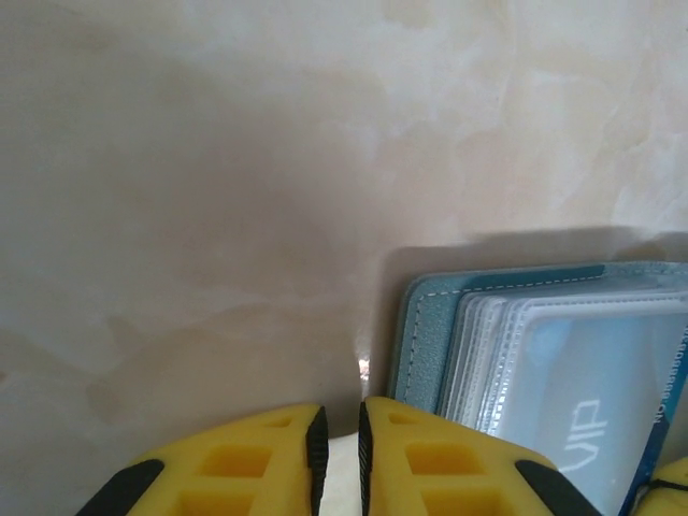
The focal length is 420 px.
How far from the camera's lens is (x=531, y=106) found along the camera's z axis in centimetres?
8.1

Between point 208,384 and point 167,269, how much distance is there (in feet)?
0.07

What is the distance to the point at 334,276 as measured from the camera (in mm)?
75

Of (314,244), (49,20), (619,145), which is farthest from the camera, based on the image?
(619,145)

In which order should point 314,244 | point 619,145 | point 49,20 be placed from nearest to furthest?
point 49,20 < point 314,244 < point 619,145

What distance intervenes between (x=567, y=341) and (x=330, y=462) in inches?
2.19

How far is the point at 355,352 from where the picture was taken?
0.08m

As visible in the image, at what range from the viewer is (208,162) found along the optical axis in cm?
6.2

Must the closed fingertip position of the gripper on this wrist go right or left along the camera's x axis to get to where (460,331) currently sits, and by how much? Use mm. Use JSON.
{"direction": "right", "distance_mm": 24}

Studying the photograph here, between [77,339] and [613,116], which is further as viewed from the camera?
[613,116]

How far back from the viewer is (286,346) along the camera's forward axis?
76 mm

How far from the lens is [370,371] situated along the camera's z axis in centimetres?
8.5

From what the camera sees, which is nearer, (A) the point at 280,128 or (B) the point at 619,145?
(A) the point at 280,128

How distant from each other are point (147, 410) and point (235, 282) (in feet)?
0.09

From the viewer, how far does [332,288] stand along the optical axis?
0.08 meters

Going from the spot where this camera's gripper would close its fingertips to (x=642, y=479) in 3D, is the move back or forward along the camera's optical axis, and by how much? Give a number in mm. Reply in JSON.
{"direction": "forward", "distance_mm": 19}

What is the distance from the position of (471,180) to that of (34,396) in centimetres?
8.1

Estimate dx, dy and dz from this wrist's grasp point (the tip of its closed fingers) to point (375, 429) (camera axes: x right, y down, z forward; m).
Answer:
(0.006, -0.005, -0.020)

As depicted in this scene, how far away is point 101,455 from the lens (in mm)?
69

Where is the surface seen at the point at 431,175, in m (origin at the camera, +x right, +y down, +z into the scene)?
(0.017, -0.016, 0.077)

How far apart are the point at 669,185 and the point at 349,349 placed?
0.300ft

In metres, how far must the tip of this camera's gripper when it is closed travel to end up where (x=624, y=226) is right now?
0.08

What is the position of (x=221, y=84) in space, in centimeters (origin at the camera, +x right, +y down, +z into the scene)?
(-1.6, -2.5, 5.9)

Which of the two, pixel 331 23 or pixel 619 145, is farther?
pixel 619 145

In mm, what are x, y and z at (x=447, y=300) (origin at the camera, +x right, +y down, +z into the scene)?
(22, 8, 82)

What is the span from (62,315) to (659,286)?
0.12m

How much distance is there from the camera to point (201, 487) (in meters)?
0.06
